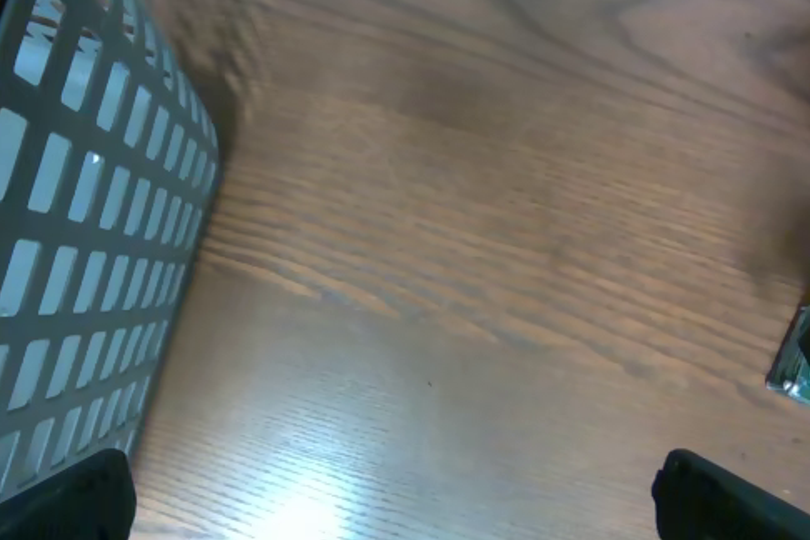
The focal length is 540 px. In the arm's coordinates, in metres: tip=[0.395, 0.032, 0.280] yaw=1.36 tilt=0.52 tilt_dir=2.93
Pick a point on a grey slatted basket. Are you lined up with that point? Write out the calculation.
Grey slatted basket: at (9, 345)
Where the gripper would land: (388, 366)
Error right in the image ≈ -0.132 m
Error up in the image ≈ 0.020 m
Image right, in the arm's axes = (cos(yaw), sin(yaw)) = (cos(1.36), sin(1.36)) = (0.209, 0.978)
Image up, in the arm's axes = (-sin(yaw), cos(yaw)) = (-0.978, 0.209)
Move = error right × image right + error up × image up = -0.132 × (0.209, 0.978) + 0.020 × (-0.978, 0.209) = (-0.047, -0.125) m
Target = tip + move = (0.395, 0.032) + (-0.047, -0.125) = (0.348, -0.093) m
Length of the move = √((-0.047)² + (-0.125)²) = 0.134 m
Lined up (within 0.02 m)? 0.134 ≥ 0.02, so no
